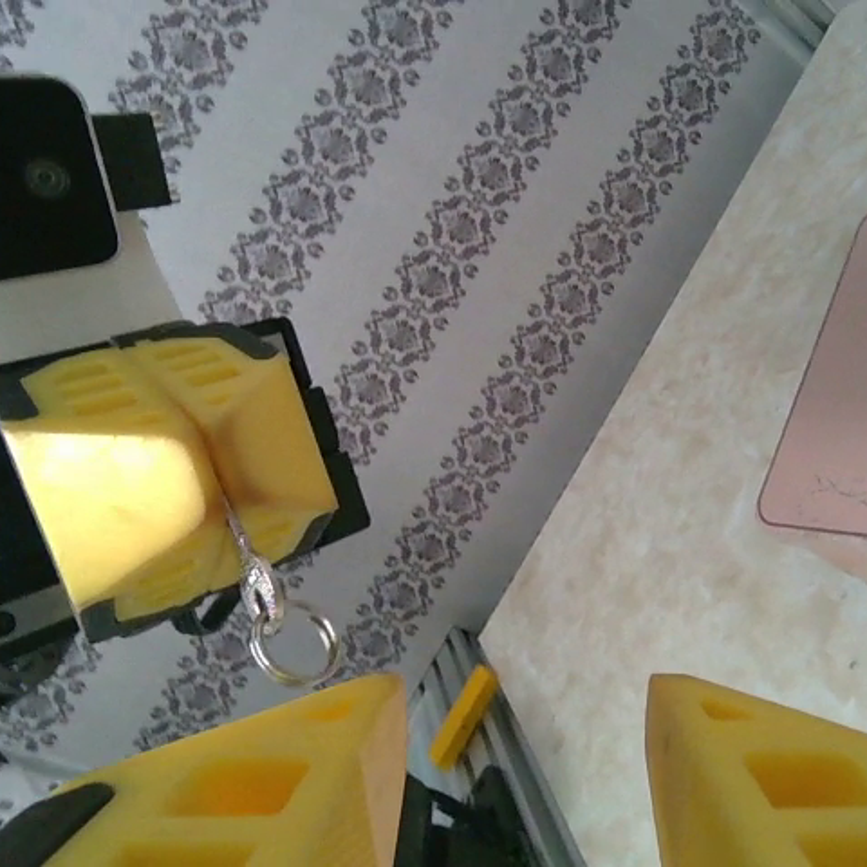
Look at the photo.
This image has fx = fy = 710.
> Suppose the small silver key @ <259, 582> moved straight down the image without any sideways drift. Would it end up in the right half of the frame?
no
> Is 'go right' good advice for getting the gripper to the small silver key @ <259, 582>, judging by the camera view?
no
